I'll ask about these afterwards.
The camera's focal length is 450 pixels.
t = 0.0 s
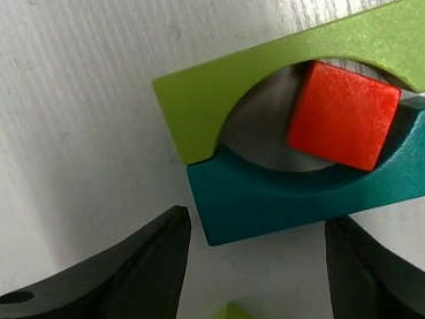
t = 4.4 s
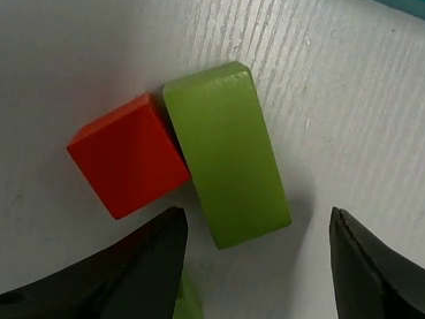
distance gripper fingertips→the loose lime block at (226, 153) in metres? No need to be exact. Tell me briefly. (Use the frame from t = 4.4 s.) 0.03m.
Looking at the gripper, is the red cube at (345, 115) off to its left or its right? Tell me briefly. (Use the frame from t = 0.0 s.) The answer is right.
